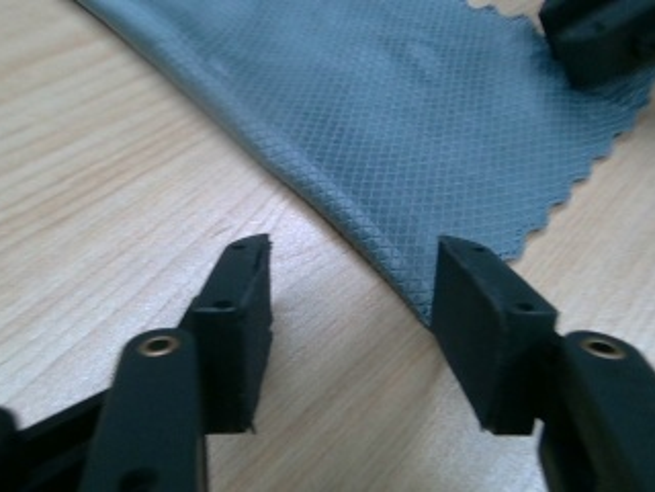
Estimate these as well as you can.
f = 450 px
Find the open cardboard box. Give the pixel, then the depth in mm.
No open cardboard box visible
At which pixel can you see the cloth, and how far away, in mm?
(x=430, y=154), 140 millimeters
